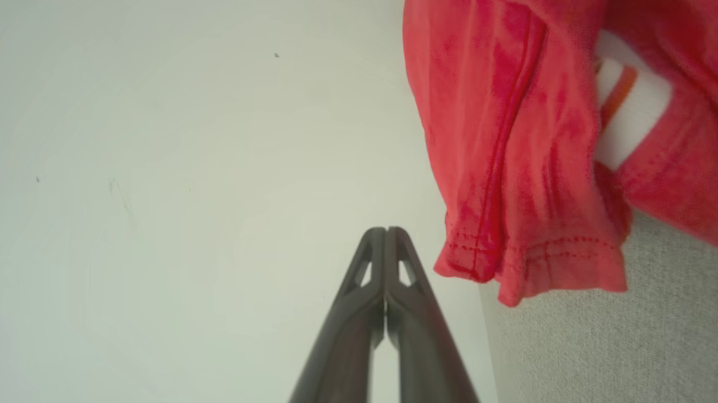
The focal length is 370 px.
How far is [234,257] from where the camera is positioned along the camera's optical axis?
0.624 metres

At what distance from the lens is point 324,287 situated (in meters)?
0.624

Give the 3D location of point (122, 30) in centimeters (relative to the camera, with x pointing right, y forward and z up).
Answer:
(-32.4, 53.2, 23.6)

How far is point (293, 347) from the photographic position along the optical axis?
26.43 inches

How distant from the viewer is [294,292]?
64.0 centimetres

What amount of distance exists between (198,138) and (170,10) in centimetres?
17.5

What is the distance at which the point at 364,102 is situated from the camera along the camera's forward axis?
0.549m

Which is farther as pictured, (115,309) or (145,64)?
(115,309)

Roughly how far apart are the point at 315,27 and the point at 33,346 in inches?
28.43

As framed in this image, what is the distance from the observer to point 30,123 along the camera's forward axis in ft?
1.886

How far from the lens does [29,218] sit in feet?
2.018

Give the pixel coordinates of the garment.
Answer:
(559, 117)

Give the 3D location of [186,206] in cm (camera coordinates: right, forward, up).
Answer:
(-26.4, 60.1, -0.7)

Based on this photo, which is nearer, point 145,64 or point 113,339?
point 145,64

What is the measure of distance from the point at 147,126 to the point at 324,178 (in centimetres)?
26.4

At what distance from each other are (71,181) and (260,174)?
286 mm

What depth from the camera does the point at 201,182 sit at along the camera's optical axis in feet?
1.931
